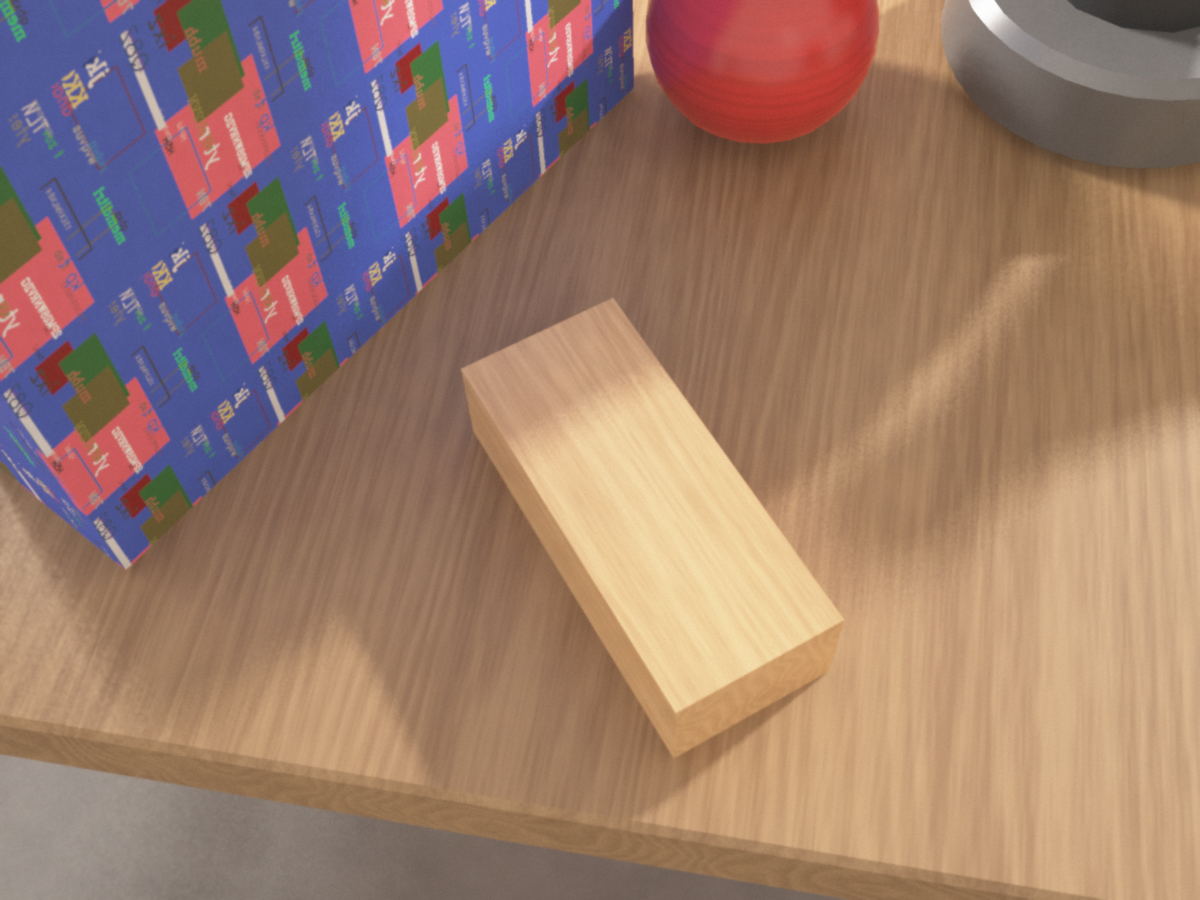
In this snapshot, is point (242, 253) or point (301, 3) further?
point (242, 253)

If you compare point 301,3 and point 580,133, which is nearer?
point 301,3

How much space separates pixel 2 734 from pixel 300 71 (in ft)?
0.576

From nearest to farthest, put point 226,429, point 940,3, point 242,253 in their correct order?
point 242,253
point 226,429
point 940,3

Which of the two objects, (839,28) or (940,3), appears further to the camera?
(940,3)

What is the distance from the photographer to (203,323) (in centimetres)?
32.7

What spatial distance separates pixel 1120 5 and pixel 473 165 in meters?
0.184

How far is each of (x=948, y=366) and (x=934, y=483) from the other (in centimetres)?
3.7

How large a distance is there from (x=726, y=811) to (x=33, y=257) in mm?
188

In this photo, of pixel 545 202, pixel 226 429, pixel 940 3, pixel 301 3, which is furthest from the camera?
pixel 940 3

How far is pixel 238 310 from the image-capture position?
1.101 ft

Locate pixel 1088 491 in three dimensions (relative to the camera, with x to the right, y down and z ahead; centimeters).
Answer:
(12.4, 1.1, 36.0)

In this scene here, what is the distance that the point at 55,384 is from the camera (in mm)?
298

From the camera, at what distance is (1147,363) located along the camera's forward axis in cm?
38.0

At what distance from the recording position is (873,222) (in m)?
0.408

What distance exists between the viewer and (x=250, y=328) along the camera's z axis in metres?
0.343

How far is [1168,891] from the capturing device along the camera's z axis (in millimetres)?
308

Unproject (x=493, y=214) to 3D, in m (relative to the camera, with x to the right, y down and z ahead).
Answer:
(-0.031, -0.068, 0.409)

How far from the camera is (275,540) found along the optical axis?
0.359 metres

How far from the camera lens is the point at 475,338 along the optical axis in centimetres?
39.0

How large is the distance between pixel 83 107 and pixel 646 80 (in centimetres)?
21.4

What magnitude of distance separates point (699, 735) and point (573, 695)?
0.106 ft

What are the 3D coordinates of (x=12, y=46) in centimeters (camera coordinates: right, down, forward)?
(-10.1, -7.0, 24.4)
